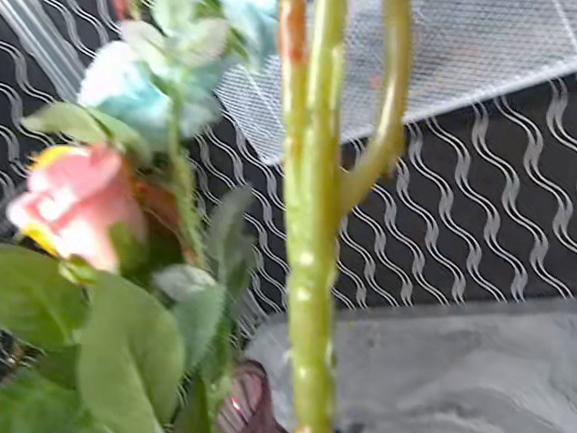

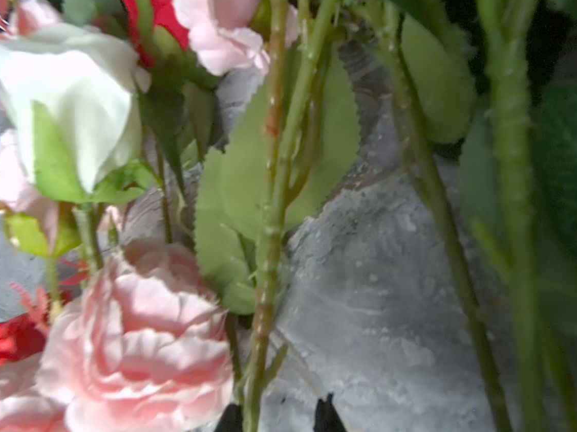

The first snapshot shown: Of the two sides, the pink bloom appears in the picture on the left.
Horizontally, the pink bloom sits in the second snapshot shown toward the left.
